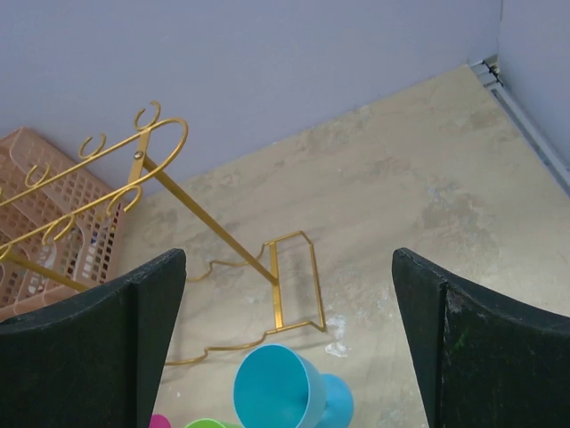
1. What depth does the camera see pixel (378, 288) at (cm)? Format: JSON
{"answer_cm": 50.8}
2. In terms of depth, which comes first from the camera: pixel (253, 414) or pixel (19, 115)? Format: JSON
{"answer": "pixel (253, 414)"}
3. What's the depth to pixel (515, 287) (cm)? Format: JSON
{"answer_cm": 43.6}
